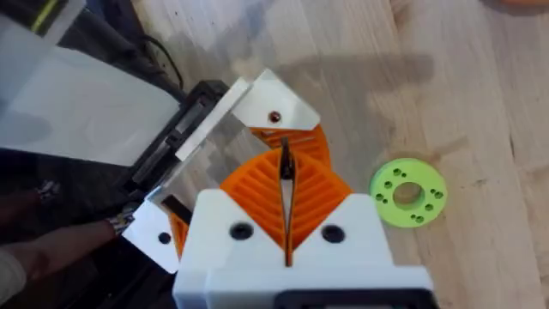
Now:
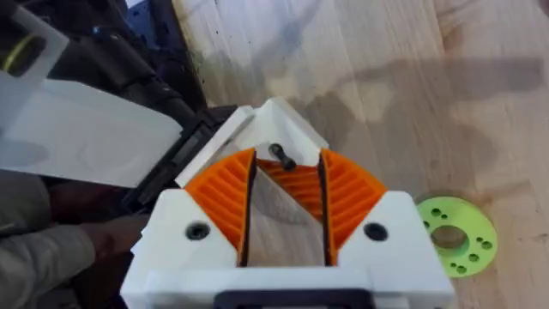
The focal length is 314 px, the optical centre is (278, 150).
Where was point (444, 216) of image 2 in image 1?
[404, 175]
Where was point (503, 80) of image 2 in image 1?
[443, 52]
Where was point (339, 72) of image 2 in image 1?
[304, 50]
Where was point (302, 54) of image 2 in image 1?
[267, 34]
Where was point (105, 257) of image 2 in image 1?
[39, 275]
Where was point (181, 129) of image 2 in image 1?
[177, 102]
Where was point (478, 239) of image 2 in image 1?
[431, 191]
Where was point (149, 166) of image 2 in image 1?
[147, 142]
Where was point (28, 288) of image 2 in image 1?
out of view
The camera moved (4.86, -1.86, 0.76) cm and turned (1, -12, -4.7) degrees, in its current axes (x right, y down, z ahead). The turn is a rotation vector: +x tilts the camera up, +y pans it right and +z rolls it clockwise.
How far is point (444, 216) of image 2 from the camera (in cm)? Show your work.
In image 1: (404, 175)
Lens distortion: small
Without the rotation = (404, 175) rotated by (-1, 12, 4.7) degrees = (486, 198)
Disparity in x = 486 - 444 = 42 px
Pixels from centre = 486 - 278 = 208 px
Depth = (focal length · move right - pixels from centre · move ahead) / disparity = (314 · 4.86 - 208 · 0.76) / 42 = (1526.04 - 158.08) / 42 = 1367.96 / 42 = 32.6 cm
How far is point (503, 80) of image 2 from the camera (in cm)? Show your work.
In image 1: (443, 52)
Lens distortion: small
Without the rotation = (443, 52) rotated by (-1, 12, 4.7) degrees = (547, 62)
Disparity in x = 547 - 503 = 44 px
Pixels from centre = 547 - 278 = 269 px
Depth = (focal length · move right - pixels from centre · move ahead) / disparity = (314 · 4.86 - 269 · 0.76) / 44 = (1526.04 - 204.44) / 44 = 1321.6 / 44 = 30.0 cm
